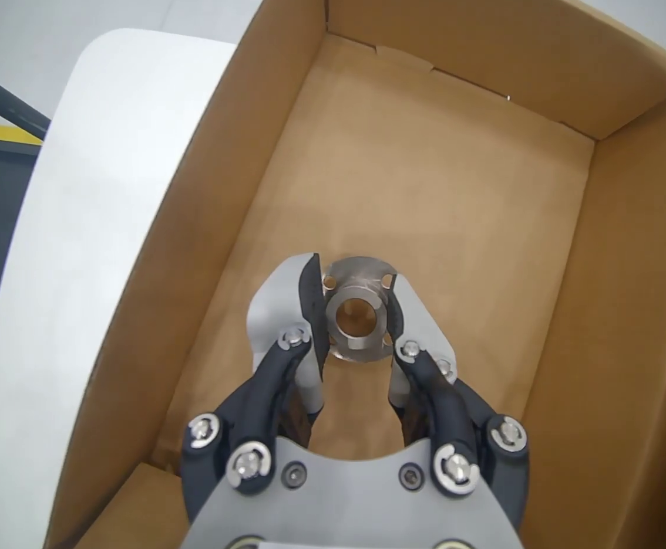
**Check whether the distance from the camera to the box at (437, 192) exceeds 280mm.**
No.

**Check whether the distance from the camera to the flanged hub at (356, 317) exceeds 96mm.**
Yes.

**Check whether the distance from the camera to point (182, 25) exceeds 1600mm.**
No.

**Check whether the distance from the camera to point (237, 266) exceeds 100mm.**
Yes.

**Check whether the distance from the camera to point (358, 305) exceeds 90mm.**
Yes.

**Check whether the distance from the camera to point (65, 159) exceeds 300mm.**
No.

